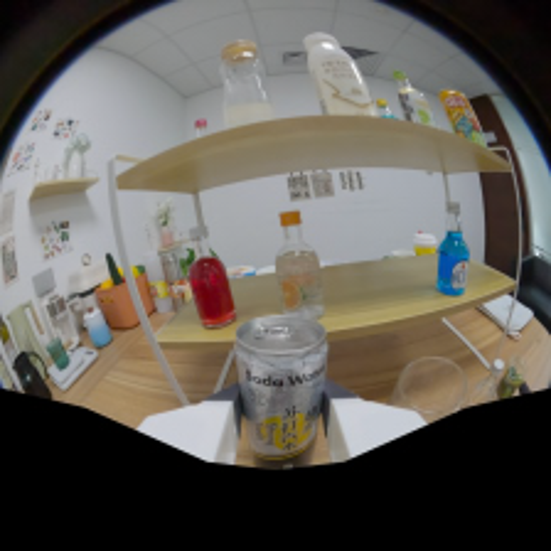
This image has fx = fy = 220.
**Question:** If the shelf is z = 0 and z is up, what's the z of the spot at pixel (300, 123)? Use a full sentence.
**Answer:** Measured up from the shelf, the spot at pixel (300, 123) is at 165 mm.

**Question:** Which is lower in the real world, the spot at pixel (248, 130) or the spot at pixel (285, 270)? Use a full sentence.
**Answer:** Of the spot at pixel (248, 130) and the spot at pixel (285, 270), the spot at pixel (285, 270) is lower.

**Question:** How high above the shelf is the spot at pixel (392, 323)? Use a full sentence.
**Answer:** Relative to the shelf, the height of the spot at pixel (392, 323) is 0 mm.

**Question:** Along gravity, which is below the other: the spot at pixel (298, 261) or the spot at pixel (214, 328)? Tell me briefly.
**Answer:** The one that's lower is the spot at pixel (214, 328).

